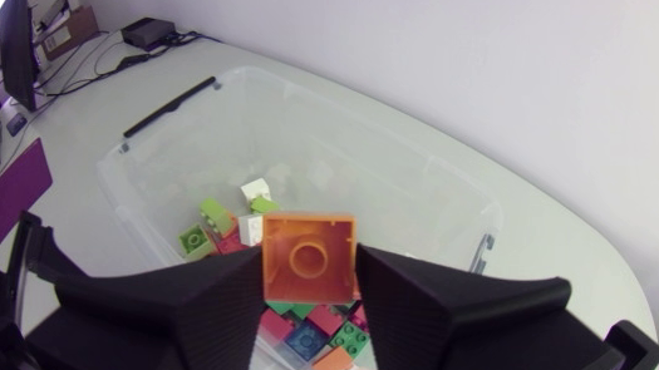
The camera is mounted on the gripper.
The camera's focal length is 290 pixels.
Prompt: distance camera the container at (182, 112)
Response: 9.2 inches

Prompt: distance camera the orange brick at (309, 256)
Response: 5.1 inches

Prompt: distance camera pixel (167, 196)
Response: 10.3 inches

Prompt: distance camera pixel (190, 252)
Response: 10.8 inches

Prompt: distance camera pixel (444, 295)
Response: 2.4 inches

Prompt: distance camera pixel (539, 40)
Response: 11.6 inches

